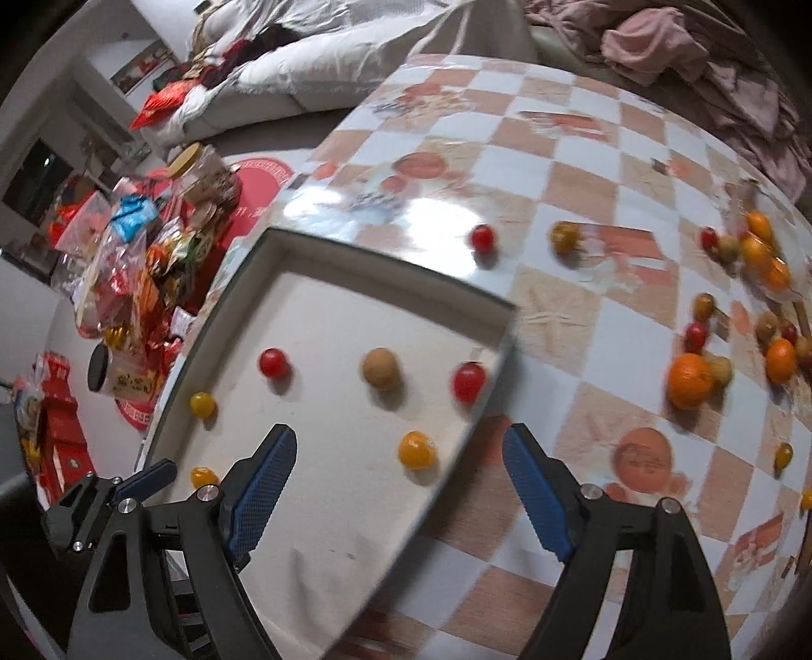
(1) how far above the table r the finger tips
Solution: 6.2 cm.
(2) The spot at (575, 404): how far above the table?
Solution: 0.0 cm.
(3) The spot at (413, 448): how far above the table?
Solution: 2.2 cm.
